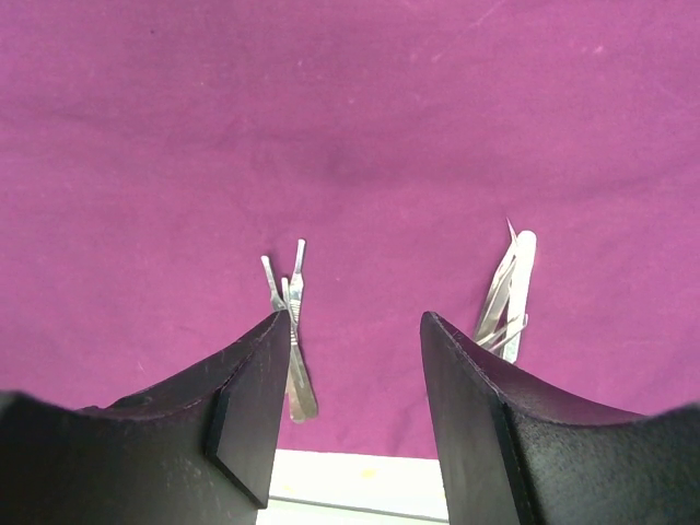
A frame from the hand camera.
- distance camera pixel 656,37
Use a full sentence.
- From the viewpoint of this photo, pixel 656,37 is 0.188 metres away.
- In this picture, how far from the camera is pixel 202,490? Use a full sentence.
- From where the picture was taken, pixel 202,490 is about 0.068 metres away.
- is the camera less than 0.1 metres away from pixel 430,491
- No
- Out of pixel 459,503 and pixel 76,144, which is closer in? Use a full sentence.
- Between pixel 459,503 and pixel 76,144, the one that comes first in depth is pixel 459,503.
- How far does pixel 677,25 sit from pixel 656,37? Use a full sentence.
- In the real scene, pixel 656,37 and pixel 677,25 are separated by 0.008 metres, point to point.
